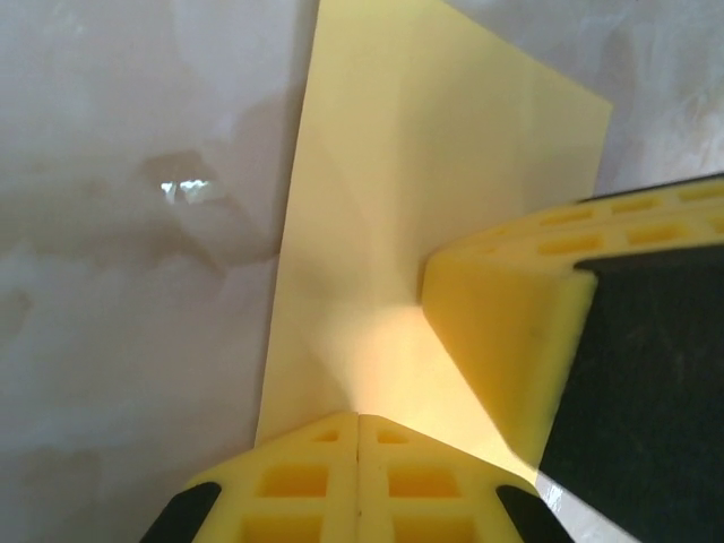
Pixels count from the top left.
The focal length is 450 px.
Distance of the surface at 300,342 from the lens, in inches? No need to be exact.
3 in

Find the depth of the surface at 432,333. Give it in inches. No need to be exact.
4 in

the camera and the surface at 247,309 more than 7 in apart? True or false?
false

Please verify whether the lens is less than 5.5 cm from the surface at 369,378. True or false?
false

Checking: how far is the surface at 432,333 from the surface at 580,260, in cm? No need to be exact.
4 cm

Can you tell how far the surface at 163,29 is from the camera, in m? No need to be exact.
0.06 m

